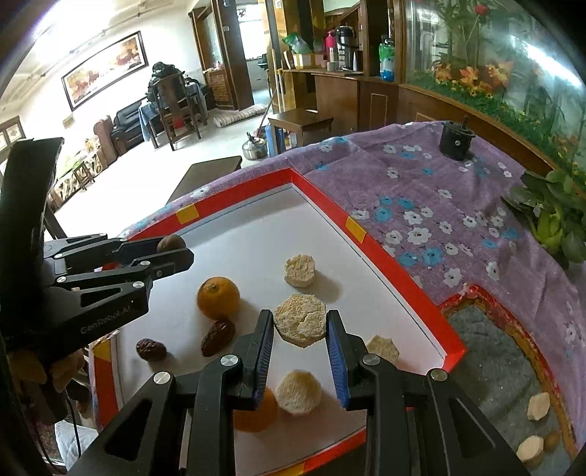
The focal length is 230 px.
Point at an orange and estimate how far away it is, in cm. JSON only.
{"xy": [218, 294], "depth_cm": 15.1}
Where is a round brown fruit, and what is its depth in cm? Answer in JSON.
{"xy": [171, 242], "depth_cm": 16.5}
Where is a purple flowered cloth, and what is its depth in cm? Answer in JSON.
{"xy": [436, 212], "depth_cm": 22.9}
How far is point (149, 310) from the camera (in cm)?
17.9
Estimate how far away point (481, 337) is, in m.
0.131
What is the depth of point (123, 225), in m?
1.498
